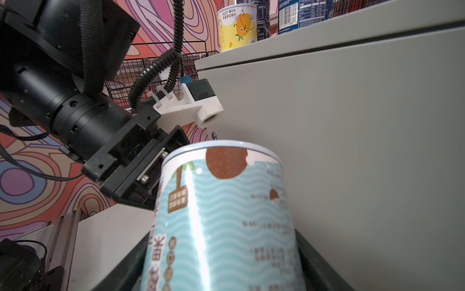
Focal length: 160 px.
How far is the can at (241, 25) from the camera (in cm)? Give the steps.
Physical size ≈ 7.0 cm
Opposite edges: (218, 29), (256, 24)
Apparent size = √((256 - 218)² + (29 - 24)²) = 38 px
Distance = focal length × physical size / apparent size = 160 × 7.0 / 38 = 29.5 cm
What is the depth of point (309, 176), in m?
0.220
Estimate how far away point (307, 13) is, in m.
0.241
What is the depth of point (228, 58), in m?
0.291
